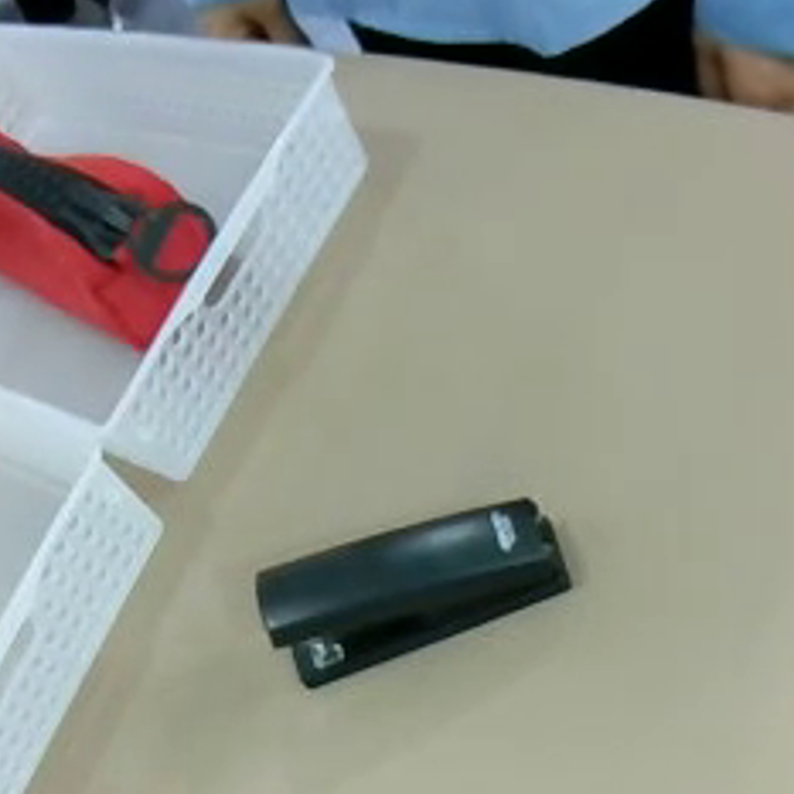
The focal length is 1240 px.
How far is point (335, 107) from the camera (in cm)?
56.4
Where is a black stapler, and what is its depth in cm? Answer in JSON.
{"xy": [349, 608], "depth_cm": 46.4}
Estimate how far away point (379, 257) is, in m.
0.589
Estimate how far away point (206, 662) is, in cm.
53.7
